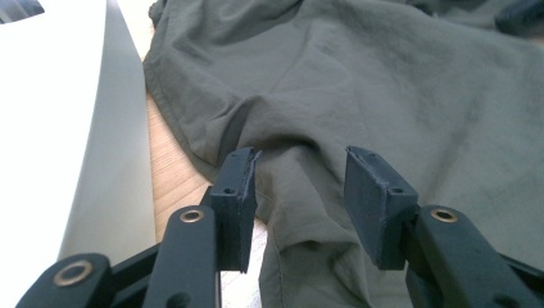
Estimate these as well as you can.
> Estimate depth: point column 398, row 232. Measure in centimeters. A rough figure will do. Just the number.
7
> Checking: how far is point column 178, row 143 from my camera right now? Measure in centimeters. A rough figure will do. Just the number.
21
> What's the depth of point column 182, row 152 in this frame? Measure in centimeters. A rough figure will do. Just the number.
21
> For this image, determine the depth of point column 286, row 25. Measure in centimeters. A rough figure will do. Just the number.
29
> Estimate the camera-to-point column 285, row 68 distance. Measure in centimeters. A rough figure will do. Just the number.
24
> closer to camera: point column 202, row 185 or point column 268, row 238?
point column 268, row 238
